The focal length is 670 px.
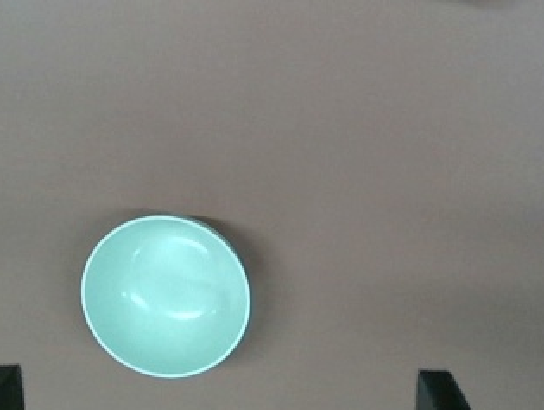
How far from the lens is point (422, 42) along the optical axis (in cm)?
51.9

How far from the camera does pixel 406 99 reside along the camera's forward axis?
53.1 centimetres

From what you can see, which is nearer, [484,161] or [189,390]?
[484,161]

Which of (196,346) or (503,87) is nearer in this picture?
(503,87)

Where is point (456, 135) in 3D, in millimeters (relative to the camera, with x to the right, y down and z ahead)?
(149, -56, 536)

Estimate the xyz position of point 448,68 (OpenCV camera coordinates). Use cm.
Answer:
(14.0, -10.9, 52.3)

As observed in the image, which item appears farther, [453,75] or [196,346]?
[196,346]

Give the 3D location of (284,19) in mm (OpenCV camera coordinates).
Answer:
(10, -147, 522)

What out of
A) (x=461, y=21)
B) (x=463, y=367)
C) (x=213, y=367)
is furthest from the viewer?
(x=463, y=367)

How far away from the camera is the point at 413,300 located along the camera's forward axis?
575 mm

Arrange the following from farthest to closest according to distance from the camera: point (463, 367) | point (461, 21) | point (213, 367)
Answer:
point (463, 367) > point (213, 367) > point (461, 21)

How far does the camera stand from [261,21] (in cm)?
52.3

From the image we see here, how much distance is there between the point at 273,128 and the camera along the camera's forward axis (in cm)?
54.5

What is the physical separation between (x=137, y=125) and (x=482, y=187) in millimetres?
289

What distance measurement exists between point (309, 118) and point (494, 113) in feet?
0.484

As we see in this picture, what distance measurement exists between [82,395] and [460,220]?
14.56 inches

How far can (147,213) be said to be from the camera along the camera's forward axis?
1.881 feet

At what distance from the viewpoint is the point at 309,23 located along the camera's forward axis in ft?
1.710

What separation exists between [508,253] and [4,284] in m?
0.436

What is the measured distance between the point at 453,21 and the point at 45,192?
0.367 metres

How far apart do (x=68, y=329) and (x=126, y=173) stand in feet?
0.507

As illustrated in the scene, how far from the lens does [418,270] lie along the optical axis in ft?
1.862

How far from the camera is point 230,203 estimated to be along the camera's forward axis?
0.565 m
